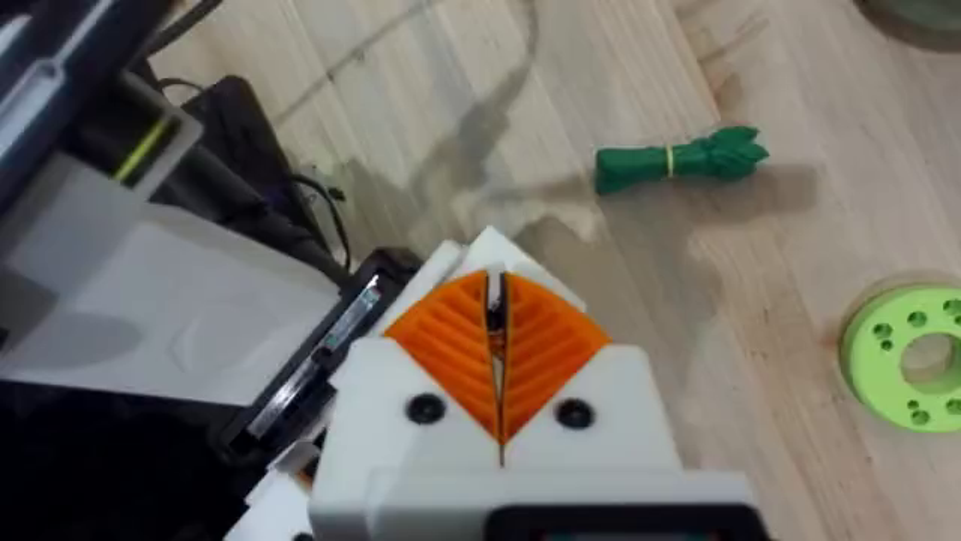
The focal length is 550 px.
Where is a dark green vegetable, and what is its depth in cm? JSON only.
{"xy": [683, 160], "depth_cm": 33.2}
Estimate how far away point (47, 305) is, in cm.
13.5
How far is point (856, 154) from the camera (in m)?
0.334
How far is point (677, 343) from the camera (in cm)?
37.3
